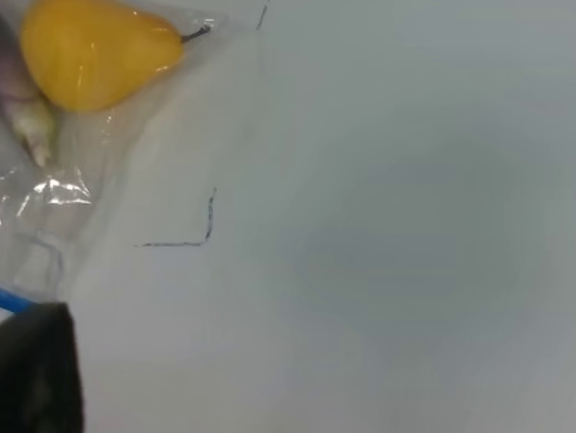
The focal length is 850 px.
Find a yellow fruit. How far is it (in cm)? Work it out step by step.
Position in the image: (91, 48)
Endpoints: (72, 109), (118, 2)
Span in the image = √((118 - 72)² + (109 - 2)²) = 116 px
Actual span ≈ 7.1 cm
Distance from the camera = focal length × actual span / span in the image = 850 × 7.1 / 116 = 52.0 cm
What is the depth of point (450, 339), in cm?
42.2
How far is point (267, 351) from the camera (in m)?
0.420
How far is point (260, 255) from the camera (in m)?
0.456
